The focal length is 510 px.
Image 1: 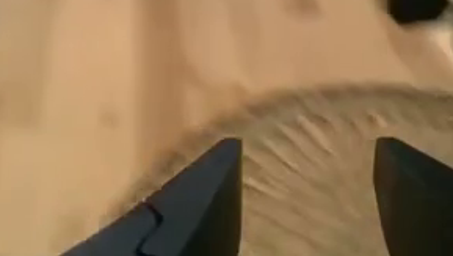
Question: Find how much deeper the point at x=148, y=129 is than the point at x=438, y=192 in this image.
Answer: 300 millimetres

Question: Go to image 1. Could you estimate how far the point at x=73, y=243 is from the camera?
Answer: 317 millimetres

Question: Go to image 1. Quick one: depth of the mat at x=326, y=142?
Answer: 362 millimetres

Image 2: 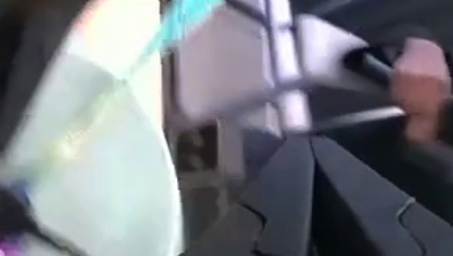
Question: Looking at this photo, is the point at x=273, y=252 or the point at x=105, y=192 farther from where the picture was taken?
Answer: The point at x=105, y=192

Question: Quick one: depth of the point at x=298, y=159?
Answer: 93 millimetres

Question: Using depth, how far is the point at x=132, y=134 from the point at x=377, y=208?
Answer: 234 millimetres

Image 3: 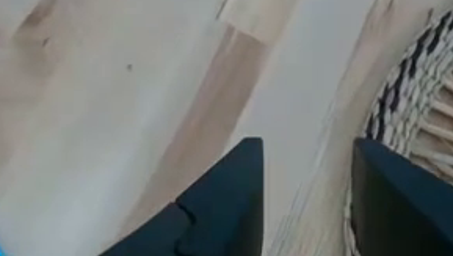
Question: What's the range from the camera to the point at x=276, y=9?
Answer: 314 millimetres

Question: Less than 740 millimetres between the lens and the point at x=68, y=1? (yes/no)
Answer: Yes

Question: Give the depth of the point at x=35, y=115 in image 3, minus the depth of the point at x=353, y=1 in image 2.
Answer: -1959 millimetres

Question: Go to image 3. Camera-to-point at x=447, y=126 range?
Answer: 303 millimetres

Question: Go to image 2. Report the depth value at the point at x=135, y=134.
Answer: 294 millimetres

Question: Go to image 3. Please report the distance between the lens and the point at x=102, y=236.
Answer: 276 millimetres

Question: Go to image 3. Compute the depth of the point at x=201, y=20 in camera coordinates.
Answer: 308 millimetres

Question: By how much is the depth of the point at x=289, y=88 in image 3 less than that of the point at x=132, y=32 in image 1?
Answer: 154 millimetres

